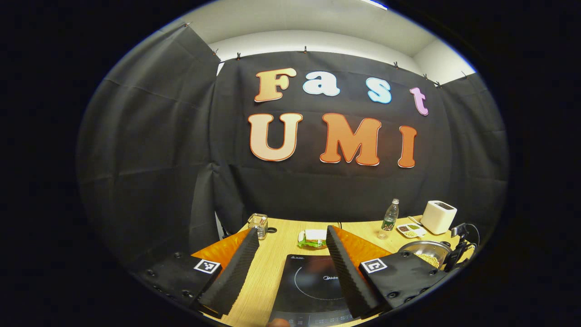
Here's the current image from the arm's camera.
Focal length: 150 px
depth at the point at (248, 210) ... 0.87 meters
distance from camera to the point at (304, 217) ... 0.83 meters
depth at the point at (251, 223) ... 0.56 meters
